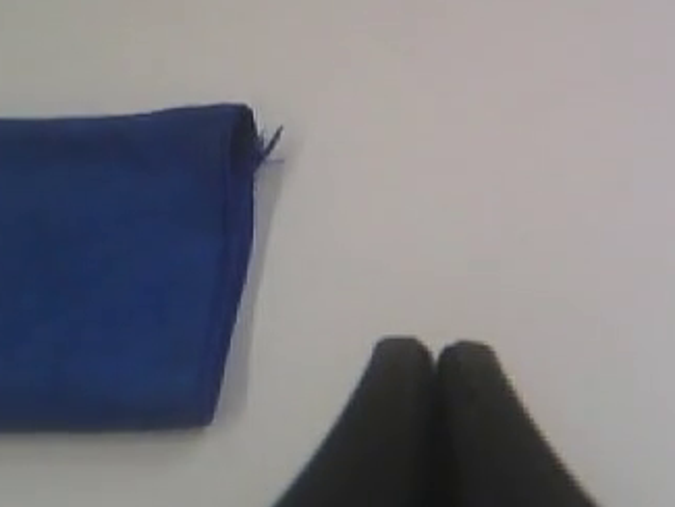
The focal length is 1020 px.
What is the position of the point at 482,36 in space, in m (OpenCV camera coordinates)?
(0.084, -0.126, 0.581)

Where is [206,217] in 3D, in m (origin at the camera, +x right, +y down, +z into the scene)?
(-0.059, -0.017, 0.469)

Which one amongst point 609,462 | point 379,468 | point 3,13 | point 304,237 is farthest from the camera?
point 3,13

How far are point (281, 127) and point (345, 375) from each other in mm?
158

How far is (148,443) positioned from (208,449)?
0.077 feet

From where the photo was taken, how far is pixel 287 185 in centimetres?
50.3

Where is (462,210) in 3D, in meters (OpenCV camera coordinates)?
(0.059, -0.020, 0.486)

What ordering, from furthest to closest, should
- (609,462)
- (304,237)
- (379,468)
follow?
(304,237)
(609,462)
(379,468)

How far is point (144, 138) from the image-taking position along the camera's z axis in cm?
49.7

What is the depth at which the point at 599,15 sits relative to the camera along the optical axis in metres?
0.591

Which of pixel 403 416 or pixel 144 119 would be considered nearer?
pixel 403 416

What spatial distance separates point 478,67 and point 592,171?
10.0 cm

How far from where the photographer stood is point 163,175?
1.594ft

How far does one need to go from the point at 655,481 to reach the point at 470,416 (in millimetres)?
316

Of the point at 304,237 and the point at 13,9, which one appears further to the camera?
the point at 13,9

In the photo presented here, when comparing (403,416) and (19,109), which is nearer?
(403,416)

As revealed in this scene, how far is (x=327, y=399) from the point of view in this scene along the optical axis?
420 mm

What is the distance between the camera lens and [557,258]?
0.462m

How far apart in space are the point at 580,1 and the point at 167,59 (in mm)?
248

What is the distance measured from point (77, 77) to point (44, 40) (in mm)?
44

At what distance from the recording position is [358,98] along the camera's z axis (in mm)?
546

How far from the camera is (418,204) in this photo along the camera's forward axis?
0.490 m

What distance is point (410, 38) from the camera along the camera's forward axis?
0.582 metres
